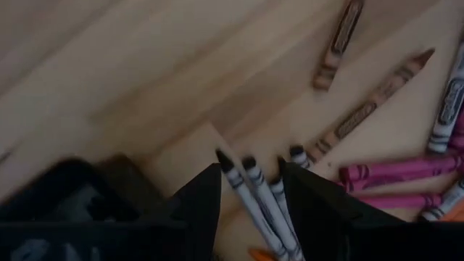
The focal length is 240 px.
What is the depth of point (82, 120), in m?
0.122
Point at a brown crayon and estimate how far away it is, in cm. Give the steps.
Location: (395, 82)
Edges: (308, 158), (433, 48)
Apparent size = √((433 − 308)² + (158 − 48)²) = 167 px
Actual size ≈ 9.5 cm
Distance = focal length × actual size / apparent size = 240 × 9.5 / 167 = 13.7 cm
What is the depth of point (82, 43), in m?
0.112
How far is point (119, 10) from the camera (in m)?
0.111
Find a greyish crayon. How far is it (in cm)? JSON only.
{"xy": [234, 177], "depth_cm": 13.8}
